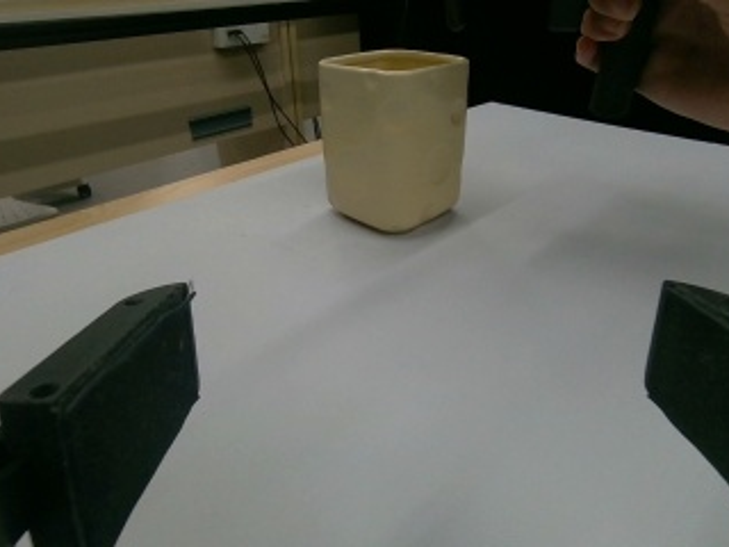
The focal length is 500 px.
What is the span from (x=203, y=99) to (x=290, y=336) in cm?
138.7

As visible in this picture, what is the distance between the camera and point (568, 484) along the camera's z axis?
7.10 inches

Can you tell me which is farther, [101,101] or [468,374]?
[101,101]

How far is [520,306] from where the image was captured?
0.276 m

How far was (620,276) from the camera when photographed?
11.71 inches

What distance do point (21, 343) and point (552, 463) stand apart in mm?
266

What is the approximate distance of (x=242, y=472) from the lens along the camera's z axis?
18.9cm

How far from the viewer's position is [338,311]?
0.277 metres

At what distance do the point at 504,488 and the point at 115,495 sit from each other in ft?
0.489

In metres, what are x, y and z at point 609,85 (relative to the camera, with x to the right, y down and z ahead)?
(0.149, -0.114, 0.298)

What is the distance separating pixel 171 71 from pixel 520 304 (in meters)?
1.375

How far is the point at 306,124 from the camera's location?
1712 mm

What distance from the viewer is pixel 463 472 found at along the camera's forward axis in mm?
186

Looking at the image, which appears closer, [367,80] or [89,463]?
[89,463]

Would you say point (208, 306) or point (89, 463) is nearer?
point (89, 463)

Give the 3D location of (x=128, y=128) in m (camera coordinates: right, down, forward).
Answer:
(-0.646, -0.396, 1.353)

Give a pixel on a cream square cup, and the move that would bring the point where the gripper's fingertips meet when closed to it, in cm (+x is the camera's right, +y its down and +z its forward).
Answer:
[392, 135], offset (0.7, -9.3, 19.2)

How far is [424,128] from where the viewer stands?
12.30 inches
